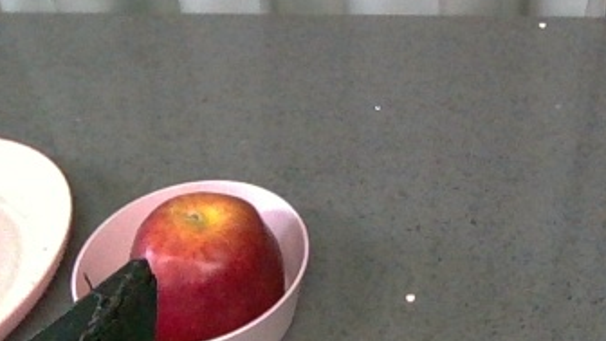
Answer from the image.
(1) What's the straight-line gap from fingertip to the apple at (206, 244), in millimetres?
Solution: Around 264 millimetres to the apple at (206, 244).
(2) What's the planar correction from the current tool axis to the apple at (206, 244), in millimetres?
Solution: It's 98 millimetres left and 154 millimetres down in the gripper's frame.
